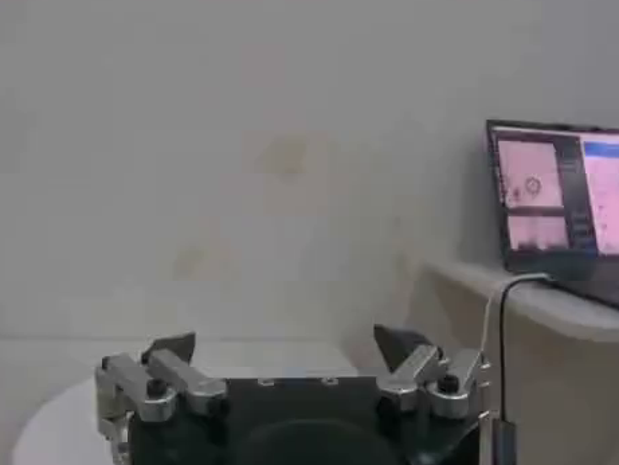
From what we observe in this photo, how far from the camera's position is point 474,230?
0.832m

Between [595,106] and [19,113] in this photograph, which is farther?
[595,106]

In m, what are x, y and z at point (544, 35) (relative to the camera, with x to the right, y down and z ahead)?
(0.411, -0.346, 0.809)

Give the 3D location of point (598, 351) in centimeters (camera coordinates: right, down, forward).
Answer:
(56.3, 23.3, 91.1)

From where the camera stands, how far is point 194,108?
0.690m

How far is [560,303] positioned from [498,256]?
0.295m

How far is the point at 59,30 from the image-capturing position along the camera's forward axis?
632 mm

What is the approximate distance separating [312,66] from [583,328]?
52.5 centimetres

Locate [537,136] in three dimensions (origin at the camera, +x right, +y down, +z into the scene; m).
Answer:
(0.393, -0.166, 0.797)

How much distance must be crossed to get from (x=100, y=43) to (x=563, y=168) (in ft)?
2.612

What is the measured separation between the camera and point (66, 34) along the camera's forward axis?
63.5cm

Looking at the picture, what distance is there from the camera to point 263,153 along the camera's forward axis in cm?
72.5

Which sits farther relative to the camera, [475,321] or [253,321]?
[475,321]

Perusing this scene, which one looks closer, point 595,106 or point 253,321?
point 253,321

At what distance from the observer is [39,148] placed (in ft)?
2.138

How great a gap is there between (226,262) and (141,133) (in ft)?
0.825

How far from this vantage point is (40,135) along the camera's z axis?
0.649 m

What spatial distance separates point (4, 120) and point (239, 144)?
0.371 m

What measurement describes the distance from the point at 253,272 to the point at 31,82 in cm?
46.3

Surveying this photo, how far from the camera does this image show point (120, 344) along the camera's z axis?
0.689 m

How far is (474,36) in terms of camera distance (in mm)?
779
